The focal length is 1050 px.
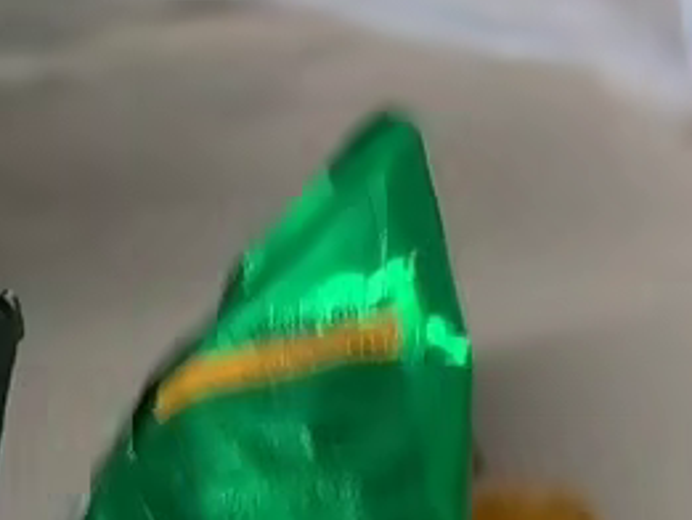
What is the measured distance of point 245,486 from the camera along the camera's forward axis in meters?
0.168

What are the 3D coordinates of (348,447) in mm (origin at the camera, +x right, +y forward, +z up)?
(0, 169, -30)

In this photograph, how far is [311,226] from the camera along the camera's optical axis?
0.685 feet

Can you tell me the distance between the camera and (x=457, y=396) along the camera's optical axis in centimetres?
17.2

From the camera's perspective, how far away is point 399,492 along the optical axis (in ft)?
0.527

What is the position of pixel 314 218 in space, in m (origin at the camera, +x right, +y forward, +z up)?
(-0.007, 0.210, 0.008)

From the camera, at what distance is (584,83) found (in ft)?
1.343

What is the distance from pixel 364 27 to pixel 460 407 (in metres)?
0.295

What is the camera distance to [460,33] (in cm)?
43.6

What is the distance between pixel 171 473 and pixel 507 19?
316mm

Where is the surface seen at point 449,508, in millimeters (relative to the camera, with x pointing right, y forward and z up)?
(15, 157, -37)

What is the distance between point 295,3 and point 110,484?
30.5 cm

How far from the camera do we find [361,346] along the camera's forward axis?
18.3cm

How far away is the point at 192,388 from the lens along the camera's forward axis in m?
0.189

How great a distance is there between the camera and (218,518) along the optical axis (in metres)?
0.165
